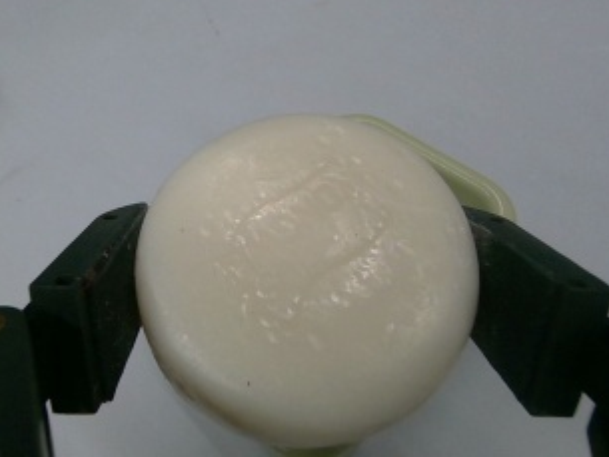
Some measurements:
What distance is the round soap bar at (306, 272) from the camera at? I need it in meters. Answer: approx. 0.073 m
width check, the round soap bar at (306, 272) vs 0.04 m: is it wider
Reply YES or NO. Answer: YES
